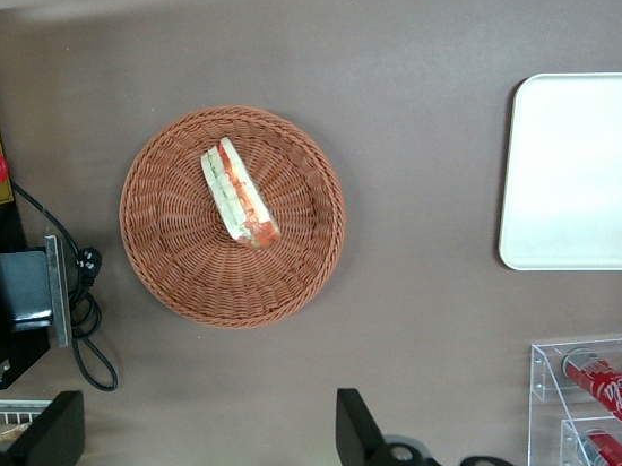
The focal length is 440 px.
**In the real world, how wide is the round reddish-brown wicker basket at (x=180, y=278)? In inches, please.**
About 11.6 in, judging by the image.

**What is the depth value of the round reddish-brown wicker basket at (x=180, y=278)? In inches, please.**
24.2 in, roughly.

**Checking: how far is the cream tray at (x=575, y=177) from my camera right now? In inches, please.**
Somewhere near 23.4 in.

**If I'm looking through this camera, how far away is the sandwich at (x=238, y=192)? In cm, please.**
I'd estimate 52.8 cm.

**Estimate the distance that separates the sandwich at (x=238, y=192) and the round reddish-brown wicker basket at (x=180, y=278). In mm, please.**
They're about 167 mm apart.

